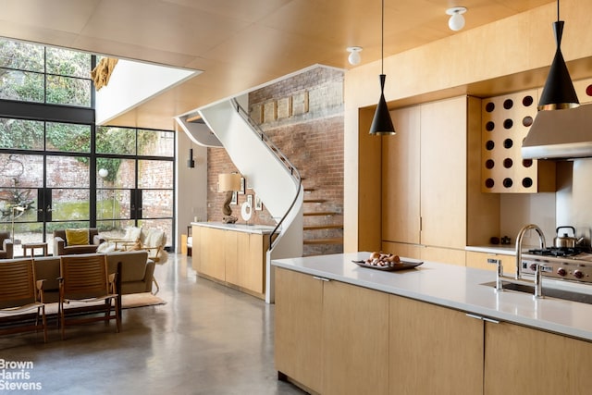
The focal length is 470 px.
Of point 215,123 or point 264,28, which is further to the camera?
point 215,123

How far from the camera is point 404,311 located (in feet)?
9.39

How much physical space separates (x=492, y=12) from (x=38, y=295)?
219 inches

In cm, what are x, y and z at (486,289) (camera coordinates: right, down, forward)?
(115, 56, 286)

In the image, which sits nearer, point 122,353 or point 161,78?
point 122,353

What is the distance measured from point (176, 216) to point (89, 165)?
246 centimetres

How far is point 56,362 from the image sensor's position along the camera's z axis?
4.41 m

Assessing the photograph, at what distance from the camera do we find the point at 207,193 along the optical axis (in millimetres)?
12758

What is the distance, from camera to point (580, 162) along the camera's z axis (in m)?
4.70

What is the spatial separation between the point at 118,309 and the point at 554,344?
478 centimetres

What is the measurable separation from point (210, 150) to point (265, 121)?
3220 millimetres

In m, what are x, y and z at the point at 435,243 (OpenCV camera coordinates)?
(1.63, 0.54, 5.52)

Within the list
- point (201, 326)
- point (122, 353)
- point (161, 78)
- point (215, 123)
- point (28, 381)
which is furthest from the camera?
point (215, 123)

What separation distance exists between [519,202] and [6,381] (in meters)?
5.37

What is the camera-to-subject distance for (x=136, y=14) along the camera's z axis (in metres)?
4.25

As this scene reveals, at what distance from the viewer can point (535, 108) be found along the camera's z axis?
15.9ft

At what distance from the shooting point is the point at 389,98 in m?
5.57

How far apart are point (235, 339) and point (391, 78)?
3.46 meters

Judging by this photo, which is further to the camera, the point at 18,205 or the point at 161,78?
the point at 18,205

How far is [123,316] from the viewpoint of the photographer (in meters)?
6.09

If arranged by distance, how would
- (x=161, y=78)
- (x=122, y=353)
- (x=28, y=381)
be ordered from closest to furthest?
(x=28, y=381) < (x=122, y=353) < (x=161, y=78)

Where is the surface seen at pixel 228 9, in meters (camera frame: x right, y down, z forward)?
(-0.58, -1.64, 4.11)

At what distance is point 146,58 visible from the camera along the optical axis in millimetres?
5641
